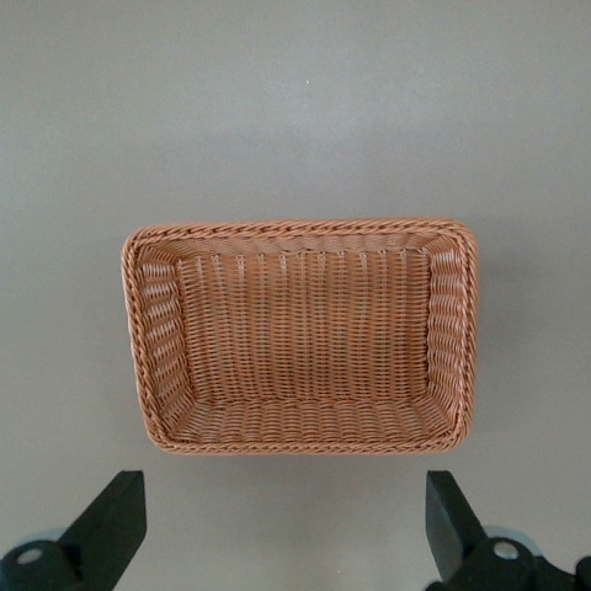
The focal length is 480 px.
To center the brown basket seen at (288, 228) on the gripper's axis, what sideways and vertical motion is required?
1.6 cm left, 10.5 cm up
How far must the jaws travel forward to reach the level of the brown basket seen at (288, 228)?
29.5 cm
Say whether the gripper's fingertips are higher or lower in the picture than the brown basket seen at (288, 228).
lower
